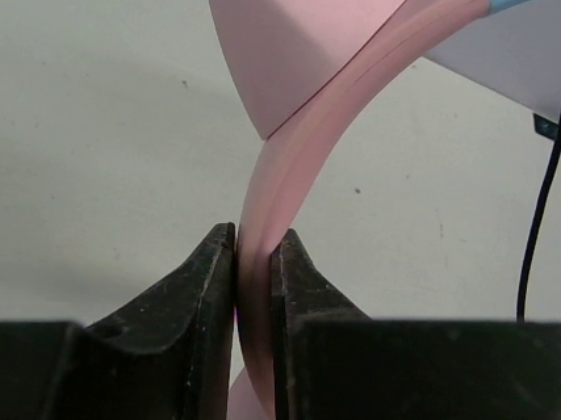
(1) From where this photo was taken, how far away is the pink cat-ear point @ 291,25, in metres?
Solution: ~0.105 m.
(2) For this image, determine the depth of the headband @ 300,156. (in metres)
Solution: ~0.114 m.
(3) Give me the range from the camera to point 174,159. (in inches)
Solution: ~18.2 in.
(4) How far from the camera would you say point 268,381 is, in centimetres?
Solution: ~13.2 cm.
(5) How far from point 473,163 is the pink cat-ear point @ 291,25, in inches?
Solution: ~22.7 in.
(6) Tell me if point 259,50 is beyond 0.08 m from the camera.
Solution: Yes.
